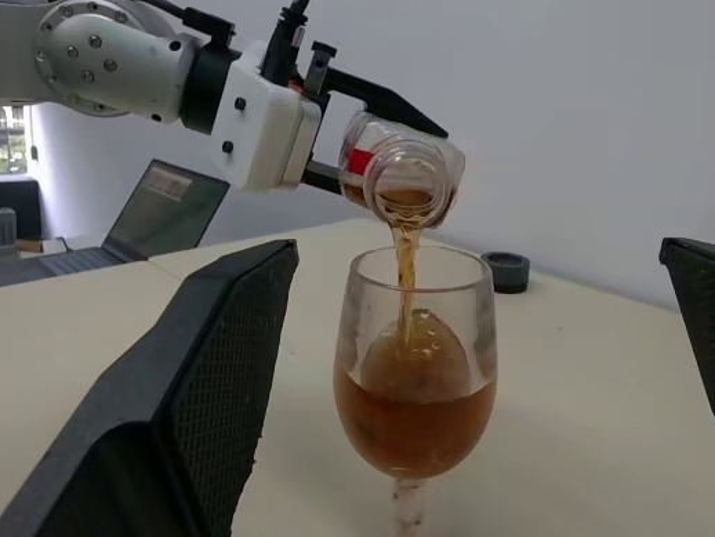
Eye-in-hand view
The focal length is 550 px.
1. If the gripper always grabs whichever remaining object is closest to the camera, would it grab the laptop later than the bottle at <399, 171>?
Yes.
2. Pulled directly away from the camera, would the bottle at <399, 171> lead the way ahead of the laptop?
No.
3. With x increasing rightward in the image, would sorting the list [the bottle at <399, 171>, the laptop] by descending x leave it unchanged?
Yes.
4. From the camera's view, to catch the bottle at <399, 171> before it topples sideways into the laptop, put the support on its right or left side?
Left.
